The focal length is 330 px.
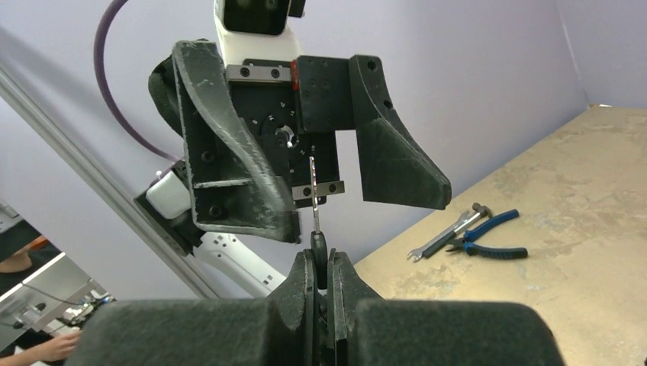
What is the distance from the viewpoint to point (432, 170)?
0.547ft

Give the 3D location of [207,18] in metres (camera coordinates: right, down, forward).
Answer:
(-0.233, -0.323, 0.629)

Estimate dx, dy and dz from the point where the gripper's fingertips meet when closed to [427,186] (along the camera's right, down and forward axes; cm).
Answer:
(5.2, -2.7, 2.0)

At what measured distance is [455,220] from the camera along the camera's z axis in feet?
2.386

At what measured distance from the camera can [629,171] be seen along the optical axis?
56.9cm

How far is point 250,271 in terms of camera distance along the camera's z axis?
20.51 inches

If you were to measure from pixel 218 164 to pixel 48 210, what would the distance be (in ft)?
2.462

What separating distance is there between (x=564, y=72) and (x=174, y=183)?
88.3 centimetres

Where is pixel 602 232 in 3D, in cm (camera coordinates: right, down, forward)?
(42.2, 6.9, 50.6)

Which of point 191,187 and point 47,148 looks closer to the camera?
point 191,187

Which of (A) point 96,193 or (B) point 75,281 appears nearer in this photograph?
(A) point 96,193

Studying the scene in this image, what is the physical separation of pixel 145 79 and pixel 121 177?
21.8cm

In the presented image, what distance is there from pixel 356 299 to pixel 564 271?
0.543 metres

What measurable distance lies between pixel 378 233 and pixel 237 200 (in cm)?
69.5

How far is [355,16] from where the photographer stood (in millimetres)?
680

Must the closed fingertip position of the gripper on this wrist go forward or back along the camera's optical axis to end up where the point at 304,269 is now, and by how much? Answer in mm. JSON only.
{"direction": "back", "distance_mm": 40}

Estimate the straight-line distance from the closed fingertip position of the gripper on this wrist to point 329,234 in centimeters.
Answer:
67.5

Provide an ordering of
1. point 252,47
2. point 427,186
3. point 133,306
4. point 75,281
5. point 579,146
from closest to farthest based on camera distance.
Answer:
point 133,306 → point 427,186 → point 252,47 → point 579,146 → point 75,281

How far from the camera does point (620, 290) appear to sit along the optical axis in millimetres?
426

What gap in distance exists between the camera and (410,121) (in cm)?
76.1

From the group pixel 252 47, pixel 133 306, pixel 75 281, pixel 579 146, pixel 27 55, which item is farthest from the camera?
pixel 75 281

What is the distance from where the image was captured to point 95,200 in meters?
0.705

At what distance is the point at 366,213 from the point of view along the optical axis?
0.811 m

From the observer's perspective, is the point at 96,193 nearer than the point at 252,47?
No

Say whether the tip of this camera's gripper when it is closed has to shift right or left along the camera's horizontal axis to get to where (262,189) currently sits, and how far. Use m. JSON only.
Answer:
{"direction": "left", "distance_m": 0.025}

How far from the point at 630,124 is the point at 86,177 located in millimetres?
1117

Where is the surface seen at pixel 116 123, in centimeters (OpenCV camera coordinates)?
(-43.9, -13.2, 67.5)
